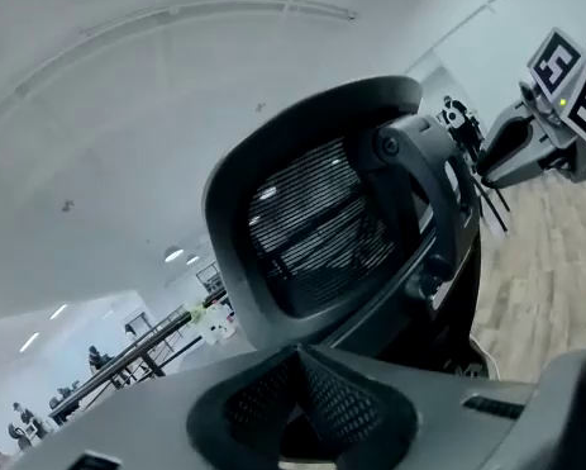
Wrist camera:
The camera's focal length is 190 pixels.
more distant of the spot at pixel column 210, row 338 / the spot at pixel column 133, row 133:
spot at pixel column 133, row 133
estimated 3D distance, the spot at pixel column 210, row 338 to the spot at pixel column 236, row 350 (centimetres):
35.9
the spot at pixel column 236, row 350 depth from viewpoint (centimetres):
83.0
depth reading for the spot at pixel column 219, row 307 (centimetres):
106.5
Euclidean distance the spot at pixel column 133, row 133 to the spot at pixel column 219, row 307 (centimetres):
274.5
